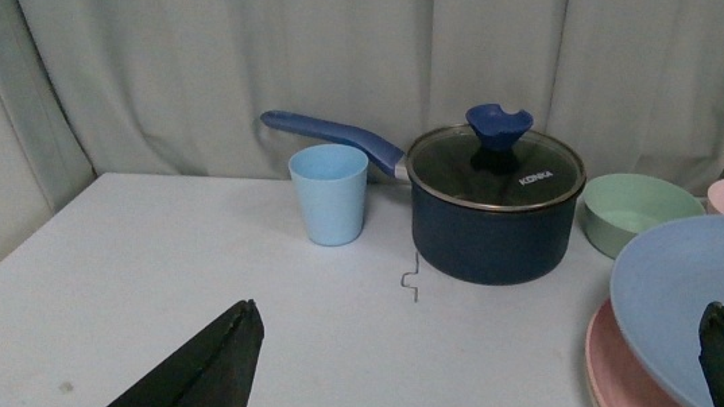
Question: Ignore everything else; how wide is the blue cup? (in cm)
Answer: about 6.4 cm

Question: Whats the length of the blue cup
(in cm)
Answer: about 10.4 cm

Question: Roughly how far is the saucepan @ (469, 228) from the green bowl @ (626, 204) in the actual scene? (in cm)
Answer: about 23.6 cm

